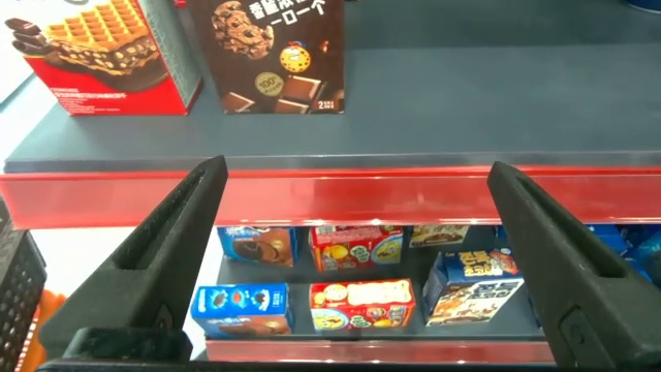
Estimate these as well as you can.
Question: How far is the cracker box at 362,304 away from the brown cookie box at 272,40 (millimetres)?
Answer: roughly 359mm

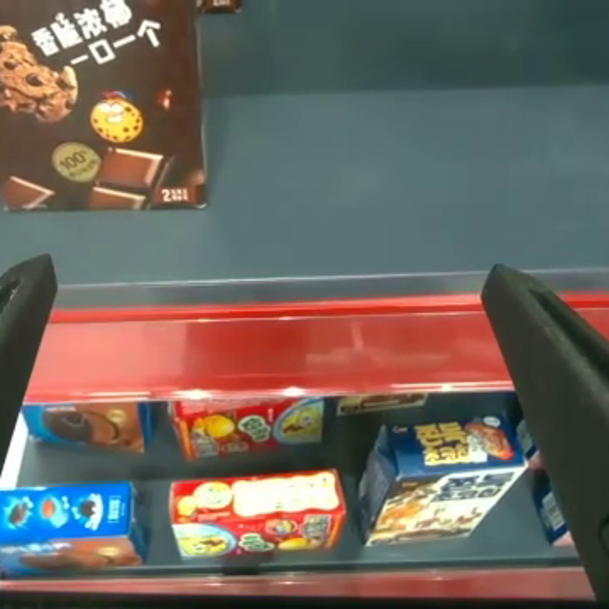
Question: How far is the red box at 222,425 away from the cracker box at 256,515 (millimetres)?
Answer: roughly 99mm

